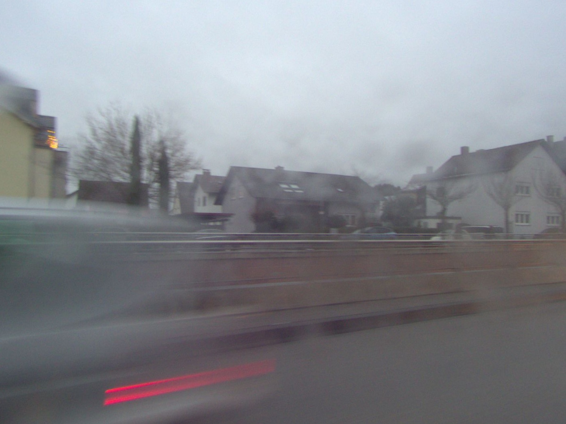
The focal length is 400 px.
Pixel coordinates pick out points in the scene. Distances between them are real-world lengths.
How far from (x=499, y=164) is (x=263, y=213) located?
24.7 metres

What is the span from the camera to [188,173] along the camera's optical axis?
27853 millimetres

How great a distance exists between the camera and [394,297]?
7.42 metres

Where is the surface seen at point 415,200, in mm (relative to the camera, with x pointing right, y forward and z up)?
(16309, 51095, 1292)

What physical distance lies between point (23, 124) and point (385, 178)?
18.9 m

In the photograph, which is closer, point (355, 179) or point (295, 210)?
point (355, 179)

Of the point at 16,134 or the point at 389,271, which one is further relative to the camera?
the point at 16,134

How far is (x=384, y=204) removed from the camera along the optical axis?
43.3m

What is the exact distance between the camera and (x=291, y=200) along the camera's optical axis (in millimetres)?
40809

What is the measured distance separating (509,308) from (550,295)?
1856 mm

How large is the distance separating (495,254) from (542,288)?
1.11m

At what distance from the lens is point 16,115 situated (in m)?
19.1

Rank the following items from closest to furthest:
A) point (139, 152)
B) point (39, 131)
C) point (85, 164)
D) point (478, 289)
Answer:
point (478, 289)
point (85, 164)
point (39, 131)
point (139, 152)

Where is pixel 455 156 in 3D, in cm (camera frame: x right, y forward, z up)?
(2066, 5013, 648)

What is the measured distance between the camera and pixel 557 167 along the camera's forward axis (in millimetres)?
44333

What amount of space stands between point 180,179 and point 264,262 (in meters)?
26.7

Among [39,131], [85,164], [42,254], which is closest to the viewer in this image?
[42,254]

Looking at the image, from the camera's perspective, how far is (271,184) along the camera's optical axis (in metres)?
42.1

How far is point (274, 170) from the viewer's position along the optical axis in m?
46.1

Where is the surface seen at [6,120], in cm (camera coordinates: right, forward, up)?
(-1401, 1902, 449)

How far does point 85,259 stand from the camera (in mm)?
1879

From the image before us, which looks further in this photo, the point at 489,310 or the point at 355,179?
the point at 355,179

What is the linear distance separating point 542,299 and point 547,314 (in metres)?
1.60
